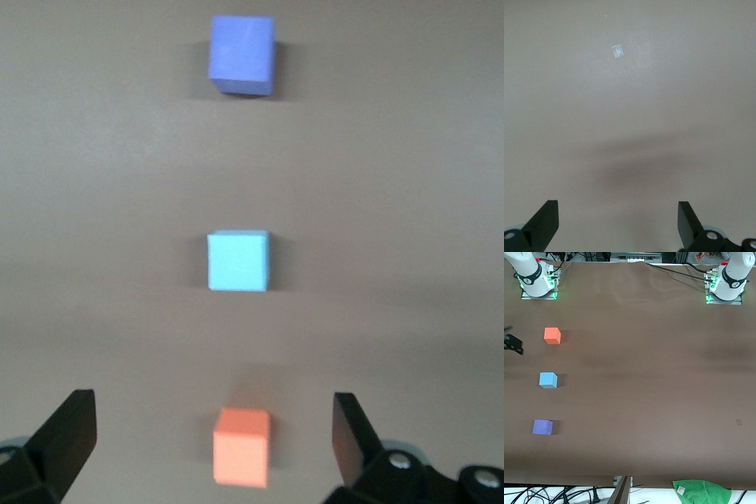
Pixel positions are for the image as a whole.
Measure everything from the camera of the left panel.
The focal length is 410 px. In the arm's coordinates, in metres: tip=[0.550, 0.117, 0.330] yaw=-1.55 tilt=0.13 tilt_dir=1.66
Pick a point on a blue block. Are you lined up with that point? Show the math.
Blue block: at (238, 261)
Spot straight below the gripper: (265, 276)
Offset right in the image ≈ -0.030 m
Offset up in the image ≈ 0.017 m
Image right, in the arm's axes = (cos(yaw), sin(yaw)) = (cos(-1.55), sin(-1.55)) = (0.021, -1.000)
Image up, in the arm's axes = (-sin(yaw), cos(yaw)) = (1.000, 0.021)
Move = offset right × image right + offset up × image up = -0.030 × (0.021, -1.000) + 0.017 × (1.000, 0.021) = (0.016, 0.030) m
New position = tip + move = (0.550, 0.117) + (0.016, 0.030) = (0.566, 0.147) m
Length of the move = √(0.016² + 0.030²) = 0.034 m
Lined up (within 0.02 m)? 0.034 ≥ 0.02, so no
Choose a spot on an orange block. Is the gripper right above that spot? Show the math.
Orange block: at (242, 447)
Spot straight below the gripper: (265, 276)
Offset right in the image ≈ -0.027 m
Offset up in the image ≈ -0.204 m
Image right, in the arm's axes = (cos(yaw), sin(yaw)) = (cos(-1.55), sin(-1.55)) = (0.021, -1.000)
Image up, in the arm's axes = (-sin(yaw), cos(yaw)) = (1.000, 0.021)
Move = offset right × image right + offset up × image up = -0.027 × (0.021, -1.000) + (-0.204) × (1.000, 0.021) = (-0.205, 0.023) m
New position = tip + move = (0.550, 0.117) + (-0.205, 0.023) = (0.345, 0.140) m
Length of the move = √((-0.205)² + 0.023²) = 0.206 m
Lined up (within 0.02 m)? 0.206 ≥ 0.02, so no
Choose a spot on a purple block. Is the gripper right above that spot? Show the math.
Purple block: at (242, 55)
Spot straight below the gripper: (265, 276)
Offset right in the image ≈ -0.021 m
Offset up in the image ≈ 0.226 m
Image right, in the arm's axes = (cos(yaw), sin(yaw)) = (cos(-1.55), sin(-1.55)) = (0.021, -1.000)
Image up, in the arm's axes = (-sin(yaw), cos(yaw)) = (1.000, 0.021)
Move = offset right × image right + offset up × image up = -0.021 × (0.021, -1.000) + 0.226 × (1.000, 0.021) = (0.226, 0.026) m
New position = tip + move = (0.550, 0.117) + (0.226, 0.026) = (0.776, 0.143) m
Length of the move = √(0.226² + 0.026²) = 0.227 m
Lined up (within 0.02 m)? 0.227 ≥ 0.02, so no
